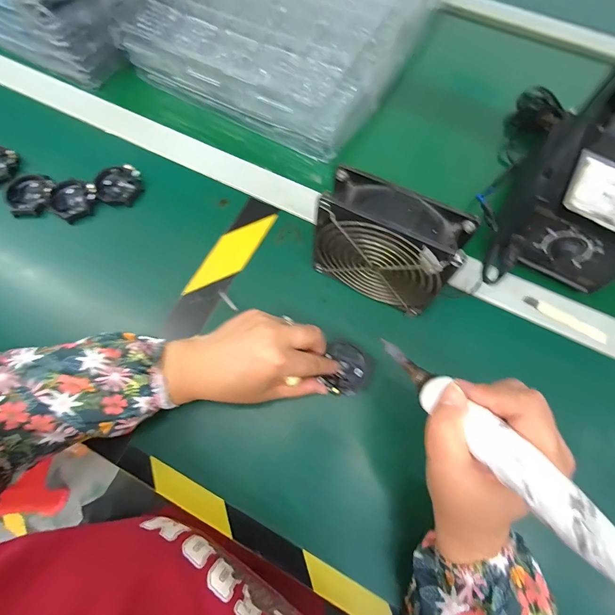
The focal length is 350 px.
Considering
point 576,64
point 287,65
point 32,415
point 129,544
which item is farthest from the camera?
point 576,64

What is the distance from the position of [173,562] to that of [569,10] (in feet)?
3.66

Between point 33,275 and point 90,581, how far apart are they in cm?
33.1

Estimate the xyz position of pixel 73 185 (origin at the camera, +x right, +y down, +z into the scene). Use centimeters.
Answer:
(-27.6, -14.3, 41.1)

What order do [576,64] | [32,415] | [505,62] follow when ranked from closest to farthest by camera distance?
[32,415]
[576,64]
[505,62]

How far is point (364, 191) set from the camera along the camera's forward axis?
0.28 metres

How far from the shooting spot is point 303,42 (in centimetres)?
42.8

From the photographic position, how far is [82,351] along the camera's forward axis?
10.82 inches

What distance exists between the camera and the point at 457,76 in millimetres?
583

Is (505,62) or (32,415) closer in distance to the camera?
(32,415)

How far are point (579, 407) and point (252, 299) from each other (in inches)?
13.96

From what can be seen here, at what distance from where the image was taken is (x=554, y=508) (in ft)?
0.49

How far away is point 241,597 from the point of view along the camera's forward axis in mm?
220

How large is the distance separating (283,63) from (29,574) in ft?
1.67

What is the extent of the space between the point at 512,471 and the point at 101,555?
0.23 meters

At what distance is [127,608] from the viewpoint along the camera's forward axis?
0.585ft

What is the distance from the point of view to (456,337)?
0.38 m

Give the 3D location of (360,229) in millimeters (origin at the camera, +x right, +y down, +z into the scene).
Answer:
(41, -61, 270)

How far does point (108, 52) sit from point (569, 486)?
0.64 metres

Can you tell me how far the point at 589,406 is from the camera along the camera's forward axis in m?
0.35

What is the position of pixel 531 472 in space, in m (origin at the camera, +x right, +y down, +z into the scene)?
(0.104, 0.077, 0.163)

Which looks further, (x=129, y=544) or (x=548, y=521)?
(x=129, y=544)

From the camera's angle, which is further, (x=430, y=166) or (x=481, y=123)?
(x=430, y=166)
